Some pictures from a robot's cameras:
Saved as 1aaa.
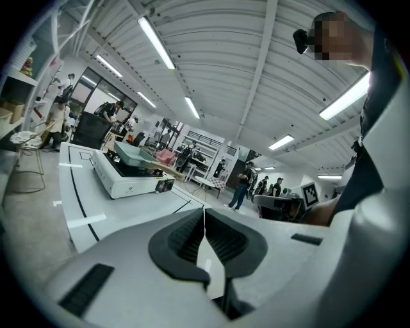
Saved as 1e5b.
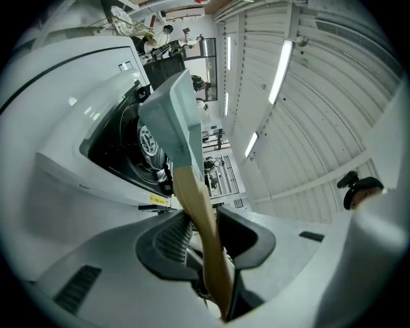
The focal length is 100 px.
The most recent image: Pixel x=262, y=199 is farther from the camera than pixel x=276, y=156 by 0.93 m.
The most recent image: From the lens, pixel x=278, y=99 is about 1.63 m away.
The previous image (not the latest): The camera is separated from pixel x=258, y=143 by 4.03 m.
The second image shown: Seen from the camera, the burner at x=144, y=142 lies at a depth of 0.20 m.
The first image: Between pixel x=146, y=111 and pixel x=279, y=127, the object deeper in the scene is pixel x=146, y=111.
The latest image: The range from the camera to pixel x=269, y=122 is 2.19 m.
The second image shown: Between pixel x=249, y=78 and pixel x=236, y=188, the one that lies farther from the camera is pixel x=236, y=188.
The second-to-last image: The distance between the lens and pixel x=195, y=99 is 3.02 m.
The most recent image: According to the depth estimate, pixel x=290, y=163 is 1.79 m from the camera.
